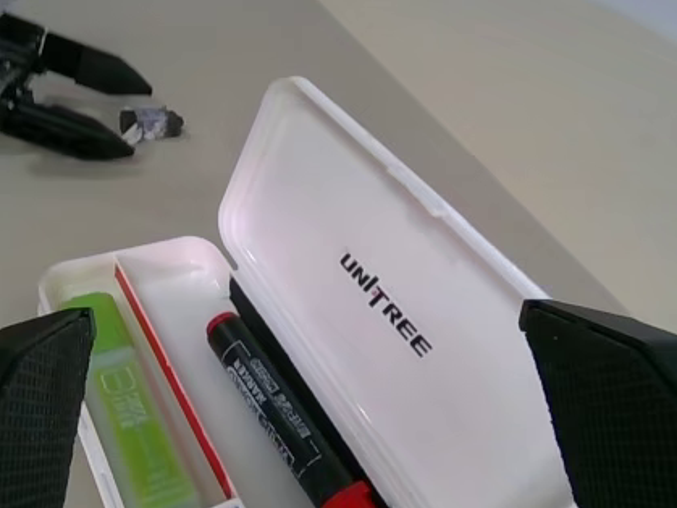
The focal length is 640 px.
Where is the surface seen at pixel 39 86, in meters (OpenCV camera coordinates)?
(-0.203, -0.115, 0.416)

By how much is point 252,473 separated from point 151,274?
0.110 m

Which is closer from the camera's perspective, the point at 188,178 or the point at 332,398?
the point at 332,398

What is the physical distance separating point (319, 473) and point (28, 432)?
162mm

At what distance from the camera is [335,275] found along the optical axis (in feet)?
0.819

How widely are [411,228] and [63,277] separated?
15.5 cm

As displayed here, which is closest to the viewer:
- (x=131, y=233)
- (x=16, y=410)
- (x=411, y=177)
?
(x=16, y=410)

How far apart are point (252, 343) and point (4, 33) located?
243 millimetres

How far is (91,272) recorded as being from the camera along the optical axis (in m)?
0.278

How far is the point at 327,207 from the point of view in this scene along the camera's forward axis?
0.254 meters

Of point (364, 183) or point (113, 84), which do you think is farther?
point (113, 84)

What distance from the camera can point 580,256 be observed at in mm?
377

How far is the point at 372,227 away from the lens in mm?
235

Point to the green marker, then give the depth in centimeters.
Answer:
(133, 408), 22.5 centimeters

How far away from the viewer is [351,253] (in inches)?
9.58

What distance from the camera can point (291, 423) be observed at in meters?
0.230

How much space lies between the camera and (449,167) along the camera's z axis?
0.435m

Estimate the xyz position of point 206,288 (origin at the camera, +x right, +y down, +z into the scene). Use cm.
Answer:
(-6.2, 1.6, 29.4)
